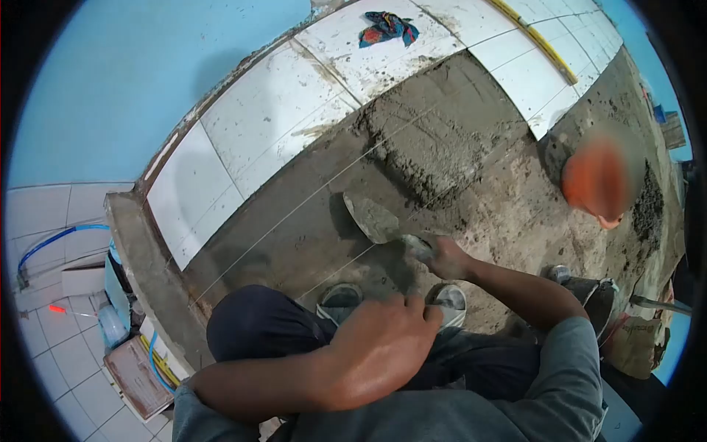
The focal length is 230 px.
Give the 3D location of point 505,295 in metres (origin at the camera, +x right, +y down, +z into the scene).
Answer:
(0.268, 0.129, 0.325)

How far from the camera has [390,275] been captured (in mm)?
606

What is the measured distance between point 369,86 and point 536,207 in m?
0.61

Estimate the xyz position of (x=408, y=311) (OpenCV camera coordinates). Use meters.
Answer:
(0.052, 0.086, 0.207)

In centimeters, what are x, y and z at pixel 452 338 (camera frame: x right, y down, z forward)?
(24.2, 28.6, 47.6)

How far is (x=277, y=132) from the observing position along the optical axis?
0.54m

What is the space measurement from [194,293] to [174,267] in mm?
134

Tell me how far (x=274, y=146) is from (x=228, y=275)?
431 millimetres

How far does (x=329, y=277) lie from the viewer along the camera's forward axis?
60.9 centimetres

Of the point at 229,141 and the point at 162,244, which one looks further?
the point at 162,244

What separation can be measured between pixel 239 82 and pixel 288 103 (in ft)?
0.69

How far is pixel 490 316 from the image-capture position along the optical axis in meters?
0.59

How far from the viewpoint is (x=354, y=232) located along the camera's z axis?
0.61 m

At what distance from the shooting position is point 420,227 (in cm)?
58.2

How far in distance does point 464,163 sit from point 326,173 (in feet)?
1.19

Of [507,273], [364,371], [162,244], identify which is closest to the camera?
[364,371]

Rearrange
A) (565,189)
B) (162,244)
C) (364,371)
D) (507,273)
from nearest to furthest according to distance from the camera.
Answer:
(364,371), (507,273), (565,189), (162,244)

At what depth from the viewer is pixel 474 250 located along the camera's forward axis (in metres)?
0.57

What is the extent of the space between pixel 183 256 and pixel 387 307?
73.3 centimetres

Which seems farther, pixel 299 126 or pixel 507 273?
pixel 299 126

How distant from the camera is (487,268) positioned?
1.171ft

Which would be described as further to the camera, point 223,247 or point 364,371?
point 223,247

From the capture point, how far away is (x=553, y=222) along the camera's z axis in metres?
0.53
